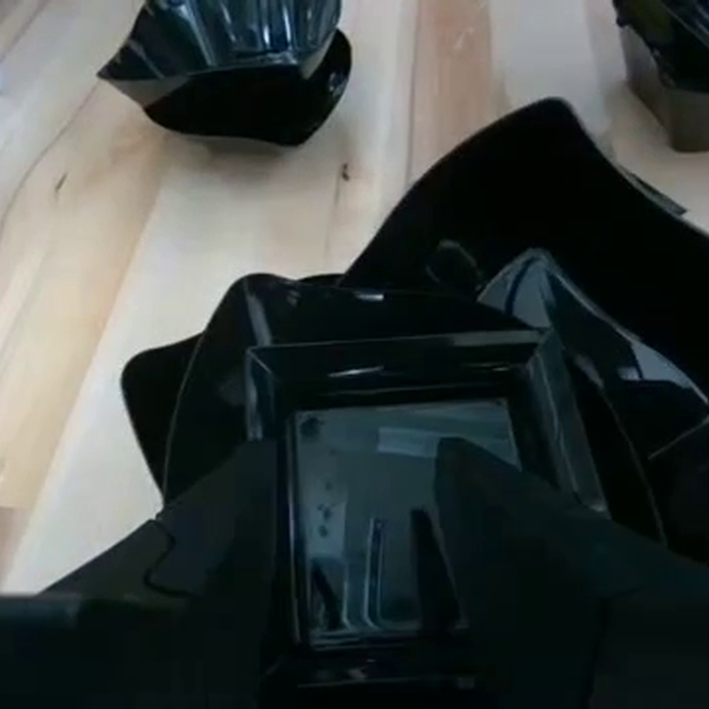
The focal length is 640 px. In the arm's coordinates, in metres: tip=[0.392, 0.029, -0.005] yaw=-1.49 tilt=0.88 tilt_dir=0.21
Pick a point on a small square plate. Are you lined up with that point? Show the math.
Small square plate: at (400, 422)
Going straight down, the gripper lands at: (360, 472)
Error right in the picture ≈ 0.008 m
Error up in the picture ≈ 0.006 m
Picture right, in the arm's axes = (cos(yaw), sin(yaw)) = (cos(-1.49), sin(-1.49)) = (0.081, -0.997)
Picture up, in the arm's axes = (-sin(yaw), cos(yaw)) = (0.997, 0.081)
Move = error right × picture right + error up × picture up = 0.008 × (0.081, -0.997) + 0.006 × (0.997, 0.081) = (0.007, -0.007) m
New position = tip + move = (0.392, 0.029) + (0.007, -0.007) = (0.399, 0.022) m
Length of the move = √(0.007² + (-0.007)²) = 0.010 m
Lined up (within 0.02 m)? 0.010 < 0.02, so yes
